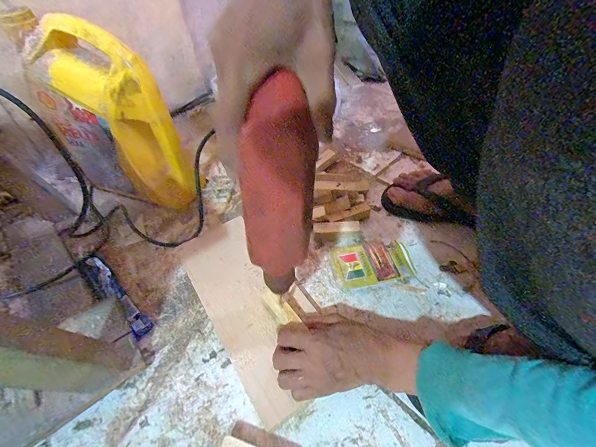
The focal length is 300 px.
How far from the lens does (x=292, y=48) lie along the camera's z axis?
186 millimetres

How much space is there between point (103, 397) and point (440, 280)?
457mm

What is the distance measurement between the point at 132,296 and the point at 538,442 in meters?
0.476

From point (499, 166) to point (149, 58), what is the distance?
0.700 metres

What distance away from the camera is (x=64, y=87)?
17.37 inches

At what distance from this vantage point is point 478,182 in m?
0.393

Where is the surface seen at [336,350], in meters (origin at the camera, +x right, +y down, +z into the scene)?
(0.039, 0.128, 0.306)

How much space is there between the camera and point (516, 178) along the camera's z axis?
365mm

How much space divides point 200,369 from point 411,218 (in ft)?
1.280

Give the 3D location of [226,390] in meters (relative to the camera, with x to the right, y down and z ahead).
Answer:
(-0.083, 0.195, 0.354)

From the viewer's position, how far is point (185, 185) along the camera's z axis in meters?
0.556

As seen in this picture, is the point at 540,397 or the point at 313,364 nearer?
the point at 540,397

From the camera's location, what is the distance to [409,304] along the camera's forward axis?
16.21 inches

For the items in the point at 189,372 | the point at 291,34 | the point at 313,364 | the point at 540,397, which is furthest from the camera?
the point at 189,372

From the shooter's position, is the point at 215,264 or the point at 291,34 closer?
the point at 291,34

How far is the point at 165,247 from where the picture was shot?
507 millimetres

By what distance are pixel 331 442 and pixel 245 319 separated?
0.538 feet

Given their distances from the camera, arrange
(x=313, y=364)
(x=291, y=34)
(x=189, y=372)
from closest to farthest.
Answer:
(x=291, y=34)
(x=313, y=364)
(x=189, y=372)

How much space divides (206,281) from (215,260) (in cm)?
3.8

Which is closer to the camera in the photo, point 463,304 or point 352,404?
point 352,404

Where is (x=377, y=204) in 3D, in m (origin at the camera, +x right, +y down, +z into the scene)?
(0.144, -0.035, 0.546)

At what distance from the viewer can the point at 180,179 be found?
54.7cm

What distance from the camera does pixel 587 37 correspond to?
11.82 inches
